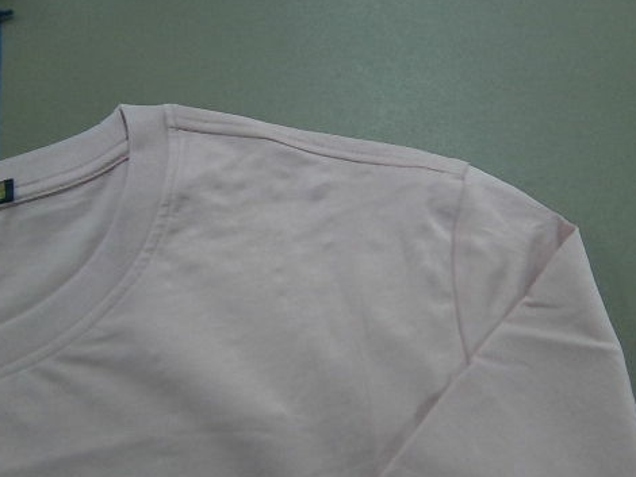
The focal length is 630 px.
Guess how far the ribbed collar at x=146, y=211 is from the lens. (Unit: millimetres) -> Maybe 261 mm.
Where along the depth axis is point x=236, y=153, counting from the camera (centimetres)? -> The depth is 27.2 cm.
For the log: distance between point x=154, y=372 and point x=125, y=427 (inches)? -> Looks like 0.8 in.
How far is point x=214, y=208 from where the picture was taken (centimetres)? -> About 26.1 cm.
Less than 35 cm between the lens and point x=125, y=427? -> yep
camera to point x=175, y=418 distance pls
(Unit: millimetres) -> Looks like 227 mm.
